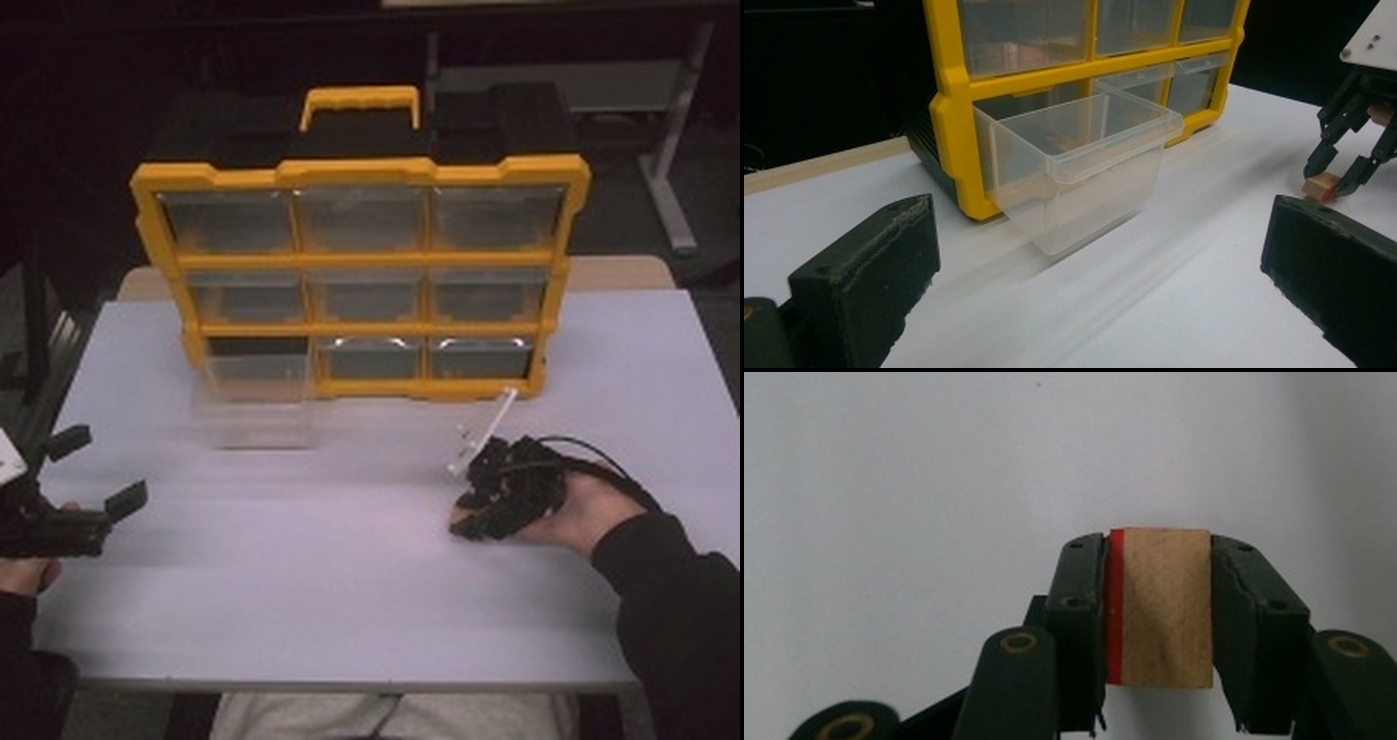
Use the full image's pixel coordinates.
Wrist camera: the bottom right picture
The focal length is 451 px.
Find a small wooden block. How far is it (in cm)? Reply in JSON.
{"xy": [1162, 606], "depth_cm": 8.1}
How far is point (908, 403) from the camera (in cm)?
13.6
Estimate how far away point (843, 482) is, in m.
0.132
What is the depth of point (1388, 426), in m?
0.130
